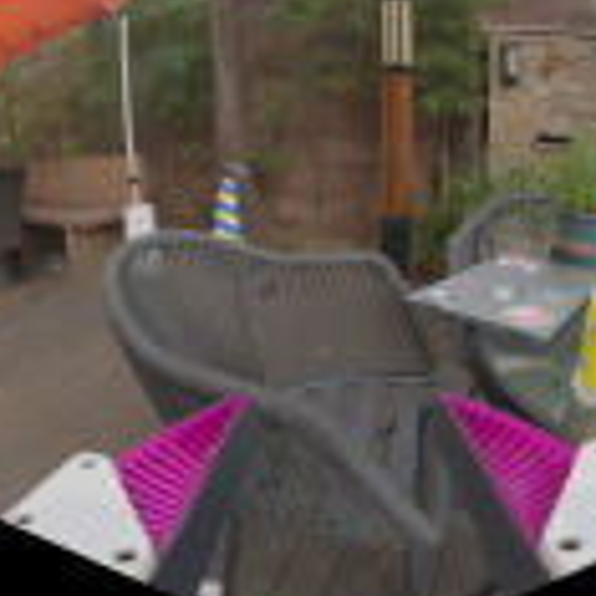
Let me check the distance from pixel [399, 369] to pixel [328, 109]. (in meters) approximately 2.63m
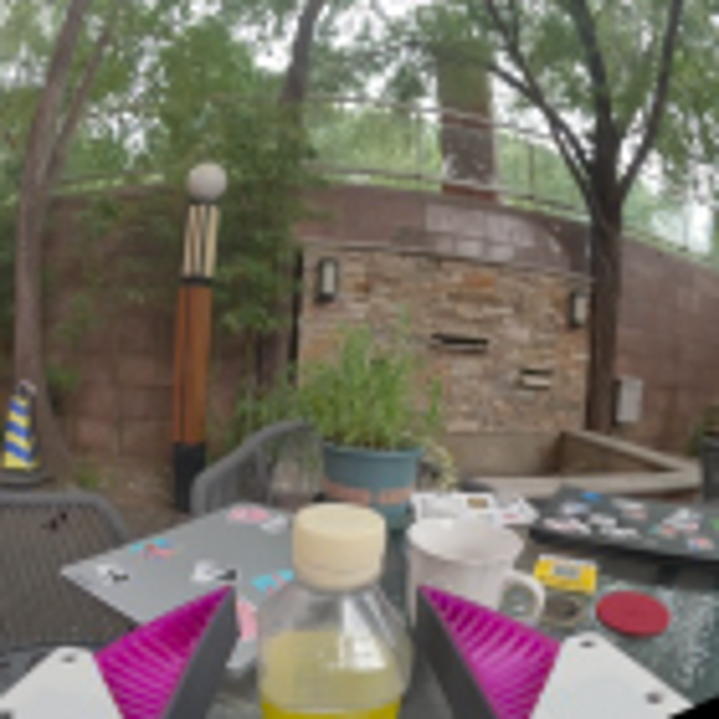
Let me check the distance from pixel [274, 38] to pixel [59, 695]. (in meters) approximately 4.08m
